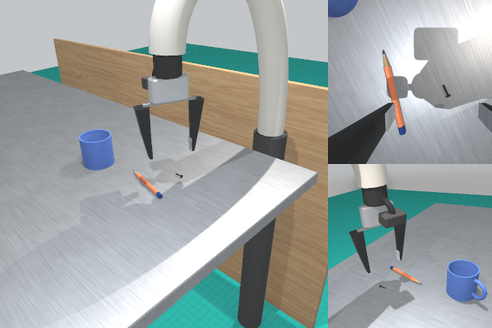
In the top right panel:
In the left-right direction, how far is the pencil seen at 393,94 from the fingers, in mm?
left 61 millimetres
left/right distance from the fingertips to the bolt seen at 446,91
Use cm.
right 1.9 centimetres
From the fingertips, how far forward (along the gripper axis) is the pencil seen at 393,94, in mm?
roughly 56 millimetres
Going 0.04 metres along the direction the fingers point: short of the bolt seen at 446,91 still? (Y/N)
Y
